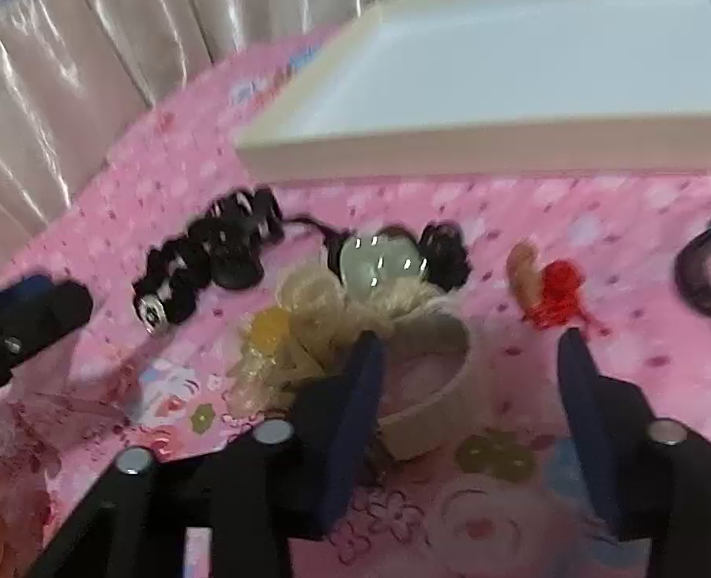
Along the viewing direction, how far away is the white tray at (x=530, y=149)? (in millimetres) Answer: 207
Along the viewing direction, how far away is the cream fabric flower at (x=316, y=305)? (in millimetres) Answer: 164
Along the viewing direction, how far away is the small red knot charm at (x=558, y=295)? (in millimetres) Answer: 164
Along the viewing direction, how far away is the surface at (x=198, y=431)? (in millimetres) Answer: 207
